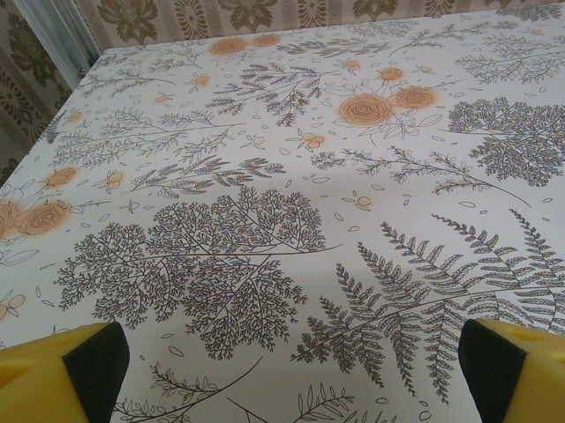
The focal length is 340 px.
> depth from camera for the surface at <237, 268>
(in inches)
~7.4 inches
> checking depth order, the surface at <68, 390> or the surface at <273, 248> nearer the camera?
the surface at <68, 390>
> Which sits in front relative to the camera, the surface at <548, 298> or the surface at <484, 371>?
the surface at <484, 371>
